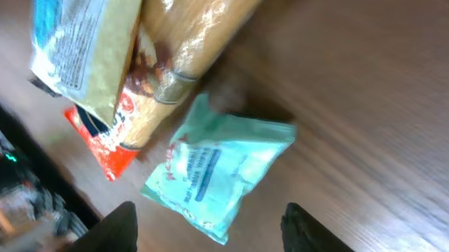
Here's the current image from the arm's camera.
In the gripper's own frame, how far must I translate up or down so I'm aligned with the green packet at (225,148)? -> 0.9 inches down.
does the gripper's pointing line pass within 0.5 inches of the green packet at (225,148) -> No.
